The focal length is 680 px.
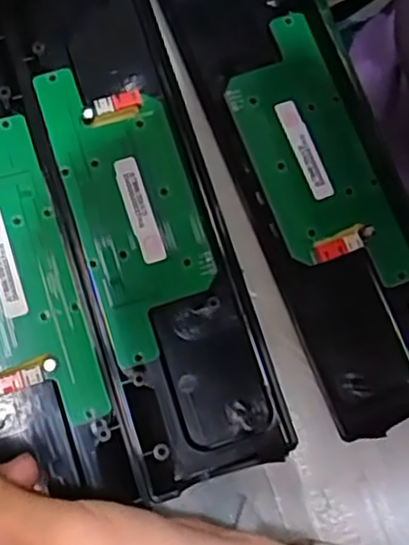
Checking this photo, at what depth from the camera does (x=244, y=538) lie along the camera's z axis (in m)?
0.234

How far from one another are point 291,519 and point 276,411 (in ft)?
0.149

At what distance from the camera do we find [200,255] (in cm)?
30.2

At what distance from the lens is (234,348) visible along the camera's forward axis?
308 mm

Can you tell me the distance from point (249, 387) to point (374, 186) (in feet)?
0.360

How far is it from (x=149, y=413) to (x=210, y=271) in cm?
6.7

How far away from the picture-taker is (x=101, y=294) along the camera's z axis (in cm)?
29.2

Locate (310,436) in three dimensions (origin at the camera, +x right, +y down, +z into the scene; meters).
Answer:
(0.046, 0.071, 0.305)

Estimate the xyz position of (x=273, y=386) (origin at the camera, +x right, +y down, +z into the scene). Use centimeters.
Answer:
(3.0, 5.0, 30.5)

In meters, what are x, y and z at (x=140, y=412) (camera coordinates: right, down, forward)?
(-0.028, 0.060, 0.293)

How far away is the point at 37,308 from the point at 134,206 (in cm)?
6.2

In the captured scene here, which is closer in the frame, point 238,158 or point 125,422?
point 125,422

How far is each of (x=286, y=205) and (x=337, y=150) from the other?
38 mm

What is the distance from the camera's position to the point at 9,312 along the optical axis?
28.6 cm

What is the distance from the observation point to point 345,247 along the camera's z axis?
0.306m

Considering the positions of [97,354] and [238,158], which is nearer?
[97,354]

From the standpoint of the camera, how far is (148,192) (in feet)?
0.993

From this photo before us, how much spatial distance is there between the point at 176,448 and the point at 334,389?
0.075 m

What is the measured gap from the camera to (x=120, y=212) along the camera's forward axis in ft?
0.983

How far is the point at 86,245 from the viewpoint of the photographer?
0.295 meters
